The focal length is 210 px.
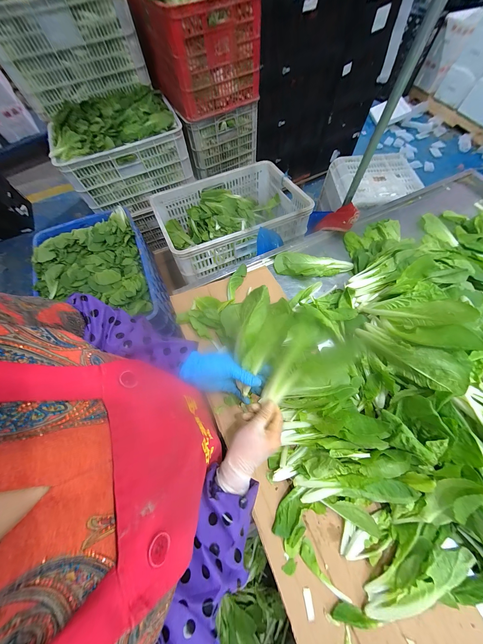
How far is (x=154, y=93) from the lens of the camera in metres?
0.97

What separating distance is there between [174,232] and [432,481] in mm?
1165

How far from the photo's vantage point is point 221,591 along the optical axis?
22.8 cm

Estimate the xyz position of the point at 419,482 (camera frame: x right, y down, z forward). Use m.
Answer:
(0.271, 0.244, 0.312)

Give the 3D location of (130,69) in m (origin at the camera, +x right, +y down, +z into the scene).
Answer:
(-0.511, -1.159, 0.944)

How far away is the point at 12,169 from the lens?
1690 millimetres

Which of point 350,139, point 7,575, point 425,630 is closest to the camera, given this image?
point 7,575

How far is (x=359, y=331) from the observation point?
18.50 inches

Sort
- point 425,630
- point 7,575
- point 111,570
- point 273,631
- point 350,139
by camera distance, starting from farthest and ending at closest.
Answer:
point 350,139, point 273,631, point 425,630, point 111,570, point 7,575

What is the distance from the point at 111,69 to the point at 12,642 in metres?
1.59

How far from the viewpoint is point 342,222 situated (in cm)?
59.8

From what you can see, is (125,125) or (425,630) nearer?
(425,630)

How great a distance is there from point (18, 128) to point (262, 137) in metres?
1.94

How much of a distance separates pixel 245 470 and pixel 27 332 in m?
0.30

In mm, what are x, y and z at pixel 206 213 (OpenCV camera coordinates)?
(-170, -528, 1001)

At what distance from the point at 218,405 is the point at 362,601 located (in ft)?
1.22

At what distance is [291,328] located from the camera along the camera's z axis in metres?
0.48

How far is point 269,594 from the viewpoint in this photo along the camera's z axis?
2.219 ft

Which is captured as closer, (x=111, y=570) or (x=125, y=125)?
(x=111, y=570)

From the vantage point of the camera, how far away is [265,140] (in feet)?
4.39

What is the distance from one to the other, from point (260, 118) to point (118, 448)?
1.73 m

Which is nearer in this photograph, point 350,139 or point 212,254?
point 212,254

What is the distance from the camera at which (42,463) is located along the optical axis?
0.453ft
